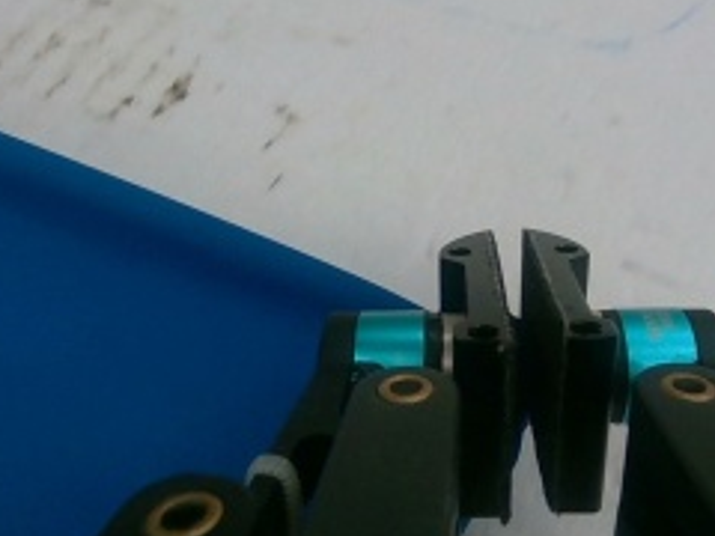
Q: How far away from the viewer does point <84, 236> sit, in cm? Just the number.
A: 15.6
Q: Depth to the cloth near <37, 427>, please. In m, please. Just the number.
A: 0.132
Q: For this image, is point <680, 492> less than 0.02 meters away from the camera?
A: No.
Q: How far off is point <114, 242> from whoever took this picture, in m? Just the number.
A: 0.155
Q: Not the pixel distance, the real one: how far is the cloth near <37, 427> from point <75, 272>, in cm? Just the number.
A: 3.5
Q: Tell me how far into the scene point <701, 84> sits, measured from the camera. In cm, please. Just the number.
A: 16.1
